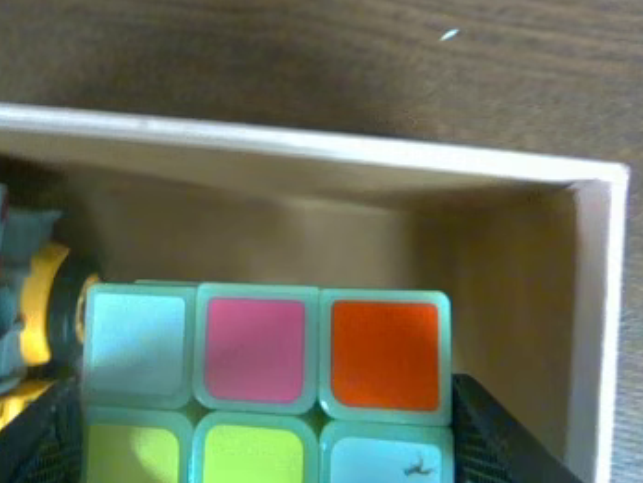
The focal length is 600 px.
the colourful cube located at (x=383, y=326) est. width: 0.018 m
